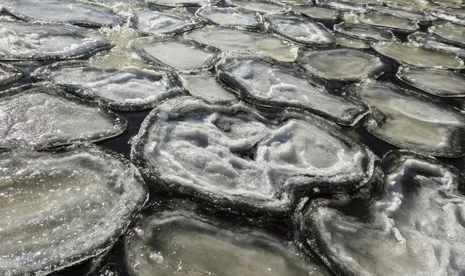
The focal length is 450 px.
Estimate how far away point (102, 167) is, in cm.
138.2
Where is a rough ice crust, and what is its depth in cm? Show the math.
Position in the image: (245, 156)
Edges: (133, 146), (370, 170)
Size in pixels = sqrt((370 - 133)^2 + (170 - 146)^2) = 238 px
Physical size ≈ 79.8 cm
Depth = focal length * physical size / size in pixels = 450 * 79.8 / 238 = 150.9 cm
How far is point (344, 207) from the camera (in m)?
1.369
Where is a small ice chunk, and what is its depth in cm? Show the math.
Position in the image: (342, 64)
Edges: (297, 60), (387, 67)
Size in pixels = sqrt((387 - 297)^2 + (67 - 60)^2) = 90 px
Physical size ≈ 44.8 cm
Depth = focal length * physical size / size in pixels = 450 * 44.8 / 90 = 224.0 cm
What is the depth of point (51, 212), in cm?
124.1
